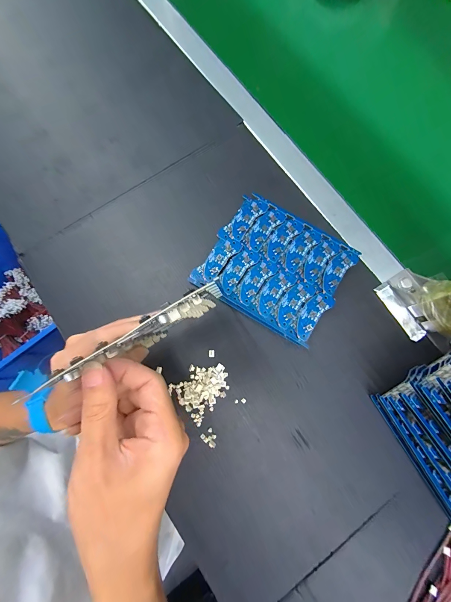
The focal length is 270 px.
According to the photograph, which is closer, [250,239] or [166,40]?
[250,239]

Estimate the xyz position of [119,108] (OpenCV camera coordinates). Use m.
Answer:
(-0.161, -0.292, 0.412)

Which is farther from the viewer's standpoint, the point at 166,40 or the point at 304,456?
the point at 166,40

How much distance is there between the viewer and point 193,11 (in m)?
1.099

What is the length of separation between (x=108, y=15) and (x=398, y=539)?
82.4 cm

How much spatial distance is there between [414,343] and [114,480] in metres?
0.343

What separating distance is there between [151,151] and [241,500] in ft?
1.493

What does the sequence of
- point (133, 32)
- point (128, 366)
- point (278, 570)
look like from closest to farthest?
point (128, 366)
point (278, 570)
point (133, 32)

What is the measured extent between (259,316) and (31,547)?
308mm

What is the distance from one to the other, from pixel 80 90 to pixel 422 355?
2.011ft

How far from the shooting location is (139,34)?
1.454 ft

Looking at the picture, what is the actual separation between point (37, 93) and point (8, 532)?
570mm

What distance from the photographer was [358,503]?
0.293 metres

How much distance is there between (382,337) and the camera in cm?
33.2

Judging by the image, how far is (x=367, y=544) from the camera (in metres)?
0.286

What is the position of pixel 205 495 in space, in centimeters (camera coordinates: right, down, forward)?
(-2.2, 21.2, 29.7)

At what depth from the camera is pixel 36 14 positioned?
44.7 cm

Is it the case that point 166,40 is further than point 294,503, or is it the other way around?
point 166,40

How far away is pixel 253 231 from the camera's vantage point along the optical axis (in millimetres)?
346

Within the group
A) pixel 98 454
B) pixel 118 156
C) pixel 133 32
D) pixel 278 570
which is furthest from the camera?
pixel 133 32

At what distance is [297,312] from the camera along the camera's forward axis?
0.324 m

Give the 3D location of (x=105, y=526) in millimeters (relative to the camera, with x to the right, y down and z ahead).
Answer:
(-64, 120, 145)

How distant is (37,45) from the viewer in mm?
436
